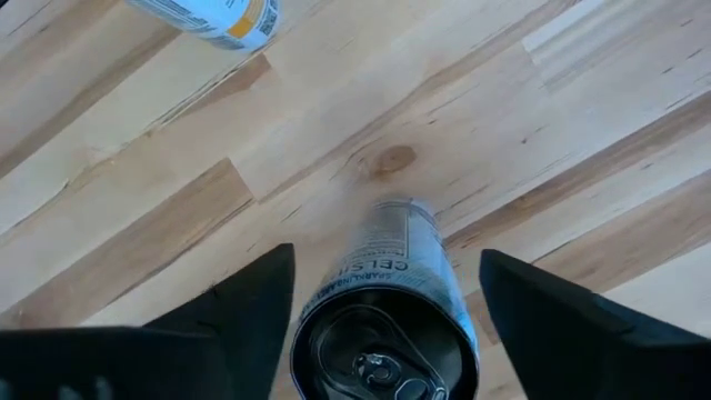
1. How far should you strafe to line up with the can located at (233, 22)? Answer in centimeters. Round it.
8 to the left
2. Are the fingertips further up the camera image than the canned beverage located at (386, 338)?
yes
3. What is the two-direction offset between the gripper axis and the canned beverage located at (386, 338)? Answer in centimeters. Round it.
0 to the left, 1 down
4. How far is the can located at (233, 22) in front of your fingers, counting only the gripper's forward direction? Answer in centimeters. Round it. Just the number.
12
